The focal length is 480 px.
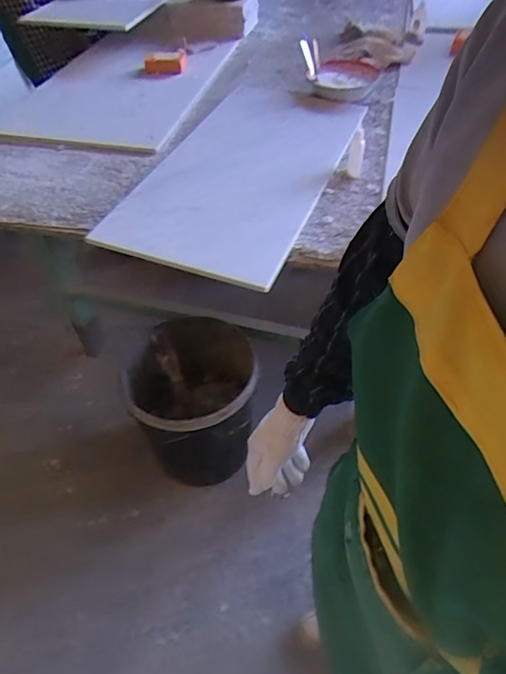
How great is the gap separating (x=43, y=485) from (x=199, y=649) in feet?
1.960

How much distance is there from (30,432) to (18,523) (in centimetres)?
26.6

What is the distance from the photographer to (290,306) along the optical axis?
4.126 feet

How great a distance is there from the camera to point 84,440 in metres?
1.399

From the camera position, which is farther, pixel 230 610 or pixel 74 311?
pixel 74 311

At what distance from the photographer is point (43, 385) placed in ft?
4.953

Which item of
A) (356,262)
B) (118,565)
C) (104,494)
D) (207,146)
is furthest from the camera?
(104,494)

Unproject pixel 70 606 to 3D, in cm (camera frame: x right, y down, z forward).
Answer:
(-42.5, 62.8, 110.8)

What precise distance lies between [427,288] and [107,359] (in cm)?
148.0

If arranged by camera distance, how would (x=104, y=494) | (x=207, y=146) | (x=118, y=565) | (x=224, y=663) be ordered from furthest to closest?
(x=104, y=494), (x=118, y=565), (x=224, y=663), (x=207, y=146)

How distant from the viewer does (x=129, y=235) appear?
72.0 cm

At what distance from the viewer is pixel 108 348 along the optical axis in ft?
5.286

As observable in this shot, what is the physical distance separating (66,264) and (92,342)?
28.8 cm

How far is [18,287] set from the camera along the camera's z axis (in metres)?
1.756

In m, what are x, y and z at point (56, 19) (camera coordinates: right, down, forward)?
(-0.472, -0.762, 1.140)

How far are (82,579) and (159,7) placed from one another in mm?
1430

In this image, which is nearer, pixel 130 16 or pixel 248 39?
pixel 130 16

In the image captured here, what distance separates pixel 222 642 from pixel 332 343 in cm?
90.0

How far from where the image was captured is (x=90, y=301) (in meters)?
1.426

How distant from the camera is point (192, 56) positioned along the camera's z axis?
118.0 centimetres

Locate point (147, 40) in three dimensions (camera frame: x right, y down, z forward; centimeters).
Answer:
(-26.6, -75.2, 120.3)

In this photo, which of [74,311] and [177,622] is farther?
[74,311]

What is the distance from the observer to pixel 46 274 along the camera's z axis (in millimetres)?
1464
